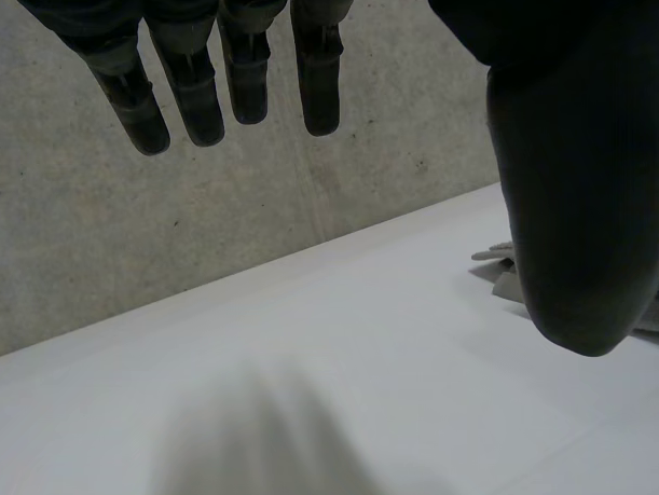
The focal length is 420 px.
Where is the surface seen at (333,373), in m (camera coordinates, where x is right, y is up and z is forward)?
(0.003, -0.083, 0.275)

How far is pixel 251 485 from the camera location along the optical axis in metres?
0.196

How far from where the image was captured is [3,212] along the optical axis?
0.544 metres

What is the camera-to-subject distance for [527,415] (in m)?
0.192

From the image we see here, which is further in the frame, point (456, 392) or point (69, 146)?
point (69, 146)

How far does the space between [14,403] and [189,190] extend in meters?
0.344

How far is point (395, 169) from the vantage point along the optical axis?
73.1cm

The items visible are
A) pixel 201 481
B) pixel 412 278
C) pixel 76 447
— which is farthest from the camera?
pixel 412 278

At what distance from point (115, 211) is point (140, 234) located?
4.5cm

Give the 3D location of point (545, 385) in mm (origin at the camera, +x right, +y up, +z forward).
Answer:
(108, -69, 210)

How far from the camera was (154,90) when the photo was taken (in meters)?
0.587

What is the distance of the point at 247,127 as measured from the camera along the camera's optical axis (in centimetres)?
63.7

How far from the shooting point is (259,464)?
20.8 cm

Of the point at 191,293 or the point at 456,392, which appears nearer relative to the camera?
the point at 456,392

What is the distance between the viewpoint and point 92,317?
594 millimetres

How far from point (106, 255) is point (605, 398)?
598 mm

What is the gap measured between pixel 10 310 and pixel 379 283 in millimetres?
497

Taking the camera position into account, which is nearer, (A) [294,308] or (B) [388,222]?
(A) [294,308]

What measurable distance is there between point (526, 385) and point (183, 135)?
21.72 inches

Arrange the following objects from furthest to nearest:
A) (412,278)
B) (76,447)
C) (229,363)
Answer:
(412,278) > (229,363) > (76,447)

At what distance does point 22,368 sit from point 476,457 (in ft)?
1.671

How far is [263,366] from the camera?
0.310 m

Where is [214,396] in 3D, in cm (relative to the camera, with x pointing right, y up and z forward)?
(-7.8, -10.1, 28.4)
